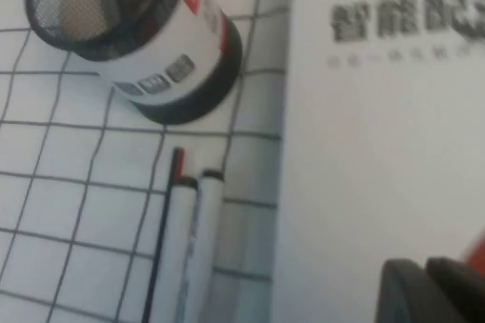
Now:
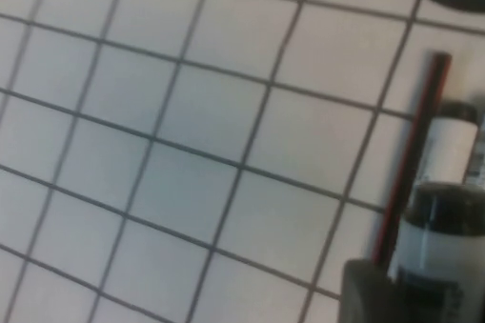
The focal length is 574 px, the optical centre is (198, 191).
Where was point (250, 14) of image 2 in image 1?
[74, 142]
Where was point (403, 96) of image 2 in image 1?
[162, 179]
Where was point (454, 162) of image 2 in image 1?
[182, 214]
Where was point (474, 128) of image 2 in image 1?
[194, 191]
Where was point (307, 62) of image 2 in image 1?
[108, 167]
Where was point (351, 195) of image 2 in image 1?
[136, 250]
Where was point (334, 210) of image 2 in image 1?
[128, 262]
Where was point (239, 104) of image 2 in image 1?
[68, 201]
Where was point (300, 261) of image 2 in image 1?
[105, 302]
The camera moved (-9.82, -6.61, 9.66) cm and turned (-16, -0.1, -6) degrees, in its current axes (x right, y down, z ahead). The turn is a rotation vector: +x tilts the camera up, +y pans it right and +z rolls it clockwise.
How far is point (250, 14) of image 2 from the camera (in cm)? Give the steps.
Same point in image 1: (74, 142)
Lens distortion: small
With the camera's turn undone = (74, 142) rotated by (16, 0.1, 6) degrees = (81, -42)
Disparity in x = 81 - 250 = -169 px
Pixels from centre = 81 - 198 = -117 px
Depth = (focal length * move right - pixels from centre * move ahead) / disparity = (574 * (-9.82) - (-117) * 9.66) / (-169) = (-5636.68 - (-1130.22)) / (-169) = -4506.46 / (-169) = 26.7 cm
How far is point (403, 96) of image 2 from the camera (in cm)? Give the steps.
Same point in image 1: (162, 179)
Lens distortion: small
With the camera's turn undone = (162, 179) rotated by (16, 0.1, 6) degrees = (172, 10)
Disparity in x = 172 - 403 = -231 px
Pixels from centre = 172 - 198 = -26 px
Depth = (focal length * move right - pixels from centre * move ahead) / disparity = (574 * (-9.82) - (-26) * 9.66) / (-231) = (-5636.68 - (-251.16)) / (-231) = -5385.52 / (-231) = 23.3 cm
